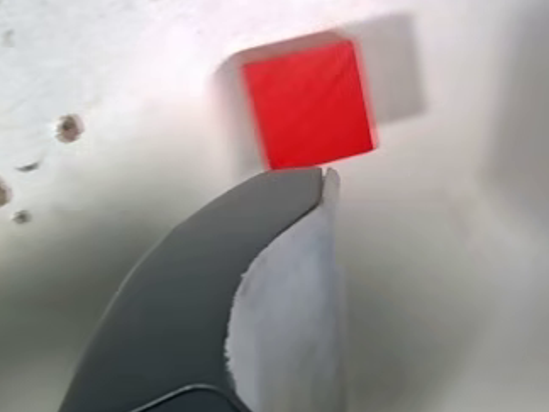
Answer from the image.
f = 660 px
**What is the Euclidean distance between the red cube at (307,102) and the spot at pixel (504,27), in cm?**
It comes to 9.6 centimeters.

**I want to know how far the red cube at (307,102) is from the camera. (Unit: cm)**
Around 23.1 centimeters.

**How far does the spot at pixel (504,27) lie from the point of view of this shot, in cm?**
It's about 26.5 centimeters away.

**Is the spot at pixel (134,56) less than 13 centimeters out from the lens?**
No.

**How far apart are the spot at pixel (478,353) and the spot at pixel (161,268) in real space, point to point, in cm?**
They're about 25.7 centimeters apart.

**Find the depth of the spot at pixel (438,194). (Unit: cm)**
Looks like 28.6 centimeters.

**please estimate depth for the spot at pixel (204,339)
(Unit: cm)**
The depth is 8.1 centimeters.

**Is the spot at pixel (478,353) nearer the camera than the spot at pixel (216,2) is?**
No.

